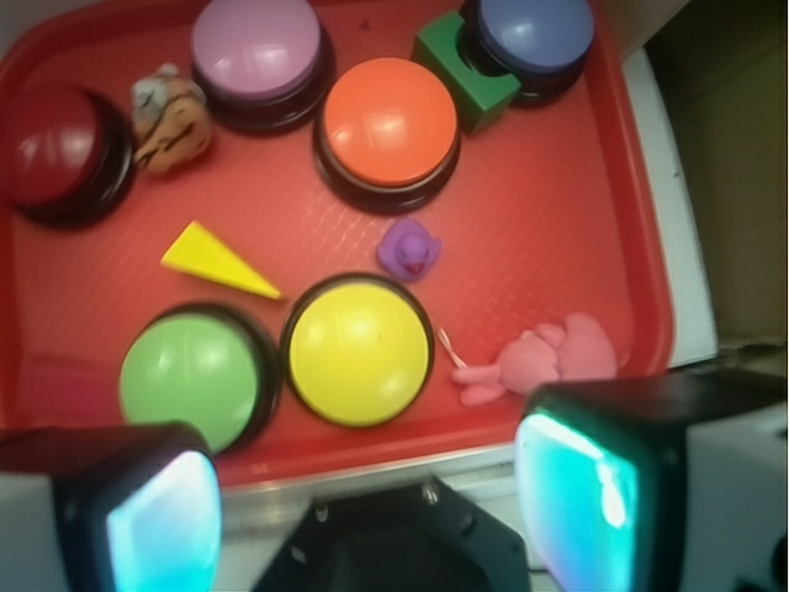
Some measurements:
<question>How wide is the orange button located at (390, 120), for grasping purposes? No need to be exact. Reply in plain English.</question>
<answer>It's about 7 centimetres across.</answer>
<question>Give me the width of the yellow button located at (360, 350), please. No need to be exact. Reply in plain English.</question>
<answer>Around 7 centimetres, I'd say.</answer>
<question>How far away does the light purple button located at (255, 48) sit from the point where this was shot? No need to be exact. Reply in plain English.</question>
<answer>It's roughly 21 centimetres from the lens.</answer>
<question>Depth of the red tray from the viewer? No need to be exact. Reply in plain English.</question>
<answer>25 centimetres or so.</answer>
